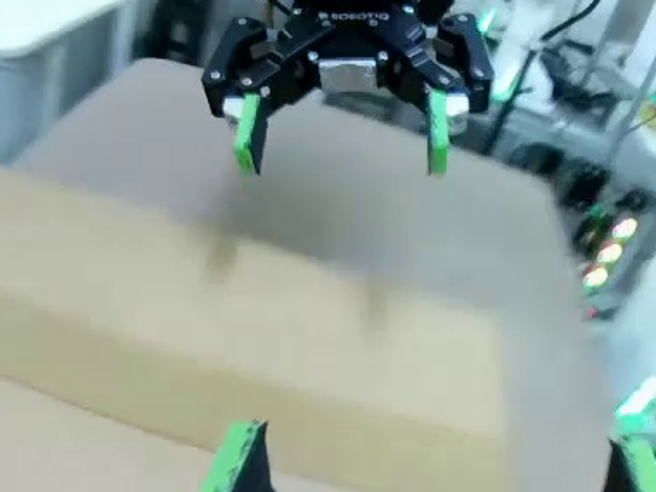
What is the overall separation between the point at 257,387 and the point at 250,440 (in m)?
0.156

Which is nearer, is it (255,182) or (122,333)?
(122,333)

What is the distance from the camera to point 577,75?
6.801 feet

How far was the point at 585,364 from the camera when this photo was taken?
0.535 metres

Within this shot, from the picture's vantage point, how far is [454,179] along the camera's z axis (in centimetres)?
75.8

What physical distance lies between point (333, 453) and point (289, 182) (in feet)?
1.376

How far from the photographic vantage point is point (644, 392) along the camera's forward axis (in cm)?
65.2

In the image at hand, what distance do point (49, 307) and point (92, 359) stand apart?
0.040 metres

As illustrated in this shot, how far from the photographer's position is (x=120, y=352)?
10.90 inches

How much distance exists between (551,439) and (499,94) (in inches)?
51.46

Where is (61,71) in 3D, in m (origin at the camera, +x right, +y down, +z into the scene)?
(-0.499, -0.326, 1.073)

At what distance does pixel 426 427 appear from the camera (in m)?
0.286

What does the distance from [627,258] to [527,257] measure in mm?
1777

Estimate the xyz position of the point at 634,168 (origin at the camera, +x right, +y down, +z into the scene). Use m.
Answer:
(1.116, -0.299, 2.107)

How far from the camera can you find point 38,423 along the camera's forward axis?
0.234 m

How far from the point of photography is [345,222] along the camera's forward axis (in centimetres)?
61.7

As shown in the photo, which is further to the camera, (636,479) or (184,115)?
(184,115)

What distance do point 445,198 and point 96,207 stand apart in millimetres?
450

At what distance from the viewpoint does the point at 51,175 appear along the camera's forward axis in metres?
0.561

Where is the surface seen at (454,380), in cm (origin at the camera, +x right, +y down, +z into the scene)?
(6.5, 6.9, 31.6)

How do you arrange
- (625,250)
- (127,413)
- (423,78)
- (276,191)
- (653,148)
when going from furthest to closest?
1. (625,250)
2. (653,148)
3. (276,191)
4. (423,78)
5. (127,413)

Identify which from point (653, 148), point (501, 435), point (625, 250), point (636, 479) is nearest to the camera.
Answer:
point (636, 479)

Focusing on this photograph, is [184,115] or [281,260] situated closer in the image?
[281,260]
